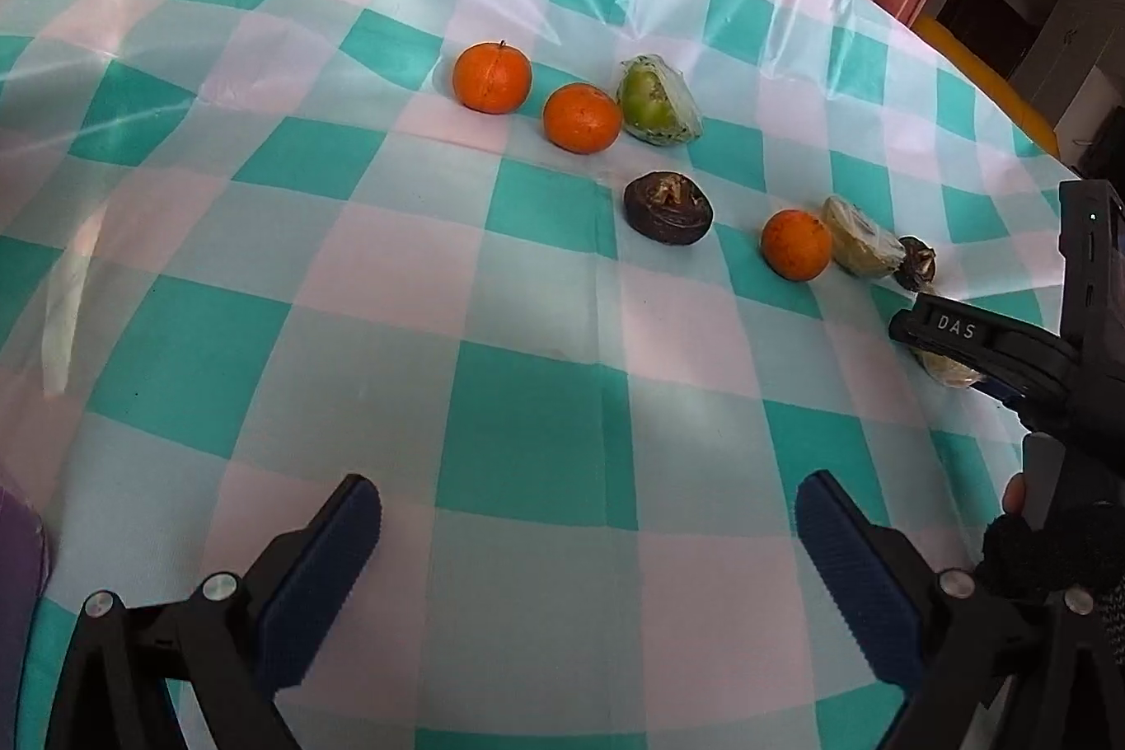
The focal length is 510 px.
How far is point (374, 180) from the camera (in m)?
0.194
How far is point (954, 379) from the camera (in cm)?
23.0
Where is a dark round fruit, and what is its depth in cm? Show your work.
Location: (667, 209)
Opposite edges: (668, 171), (668, 244)
Span in the image = 244 - 171 = 73 px
Real span ≈ 3.4 cm
Distance = focal length * real span / span in the image = 510 * 3.4 / 73 = 23.8 cm
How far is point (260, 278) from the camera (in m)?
0.144
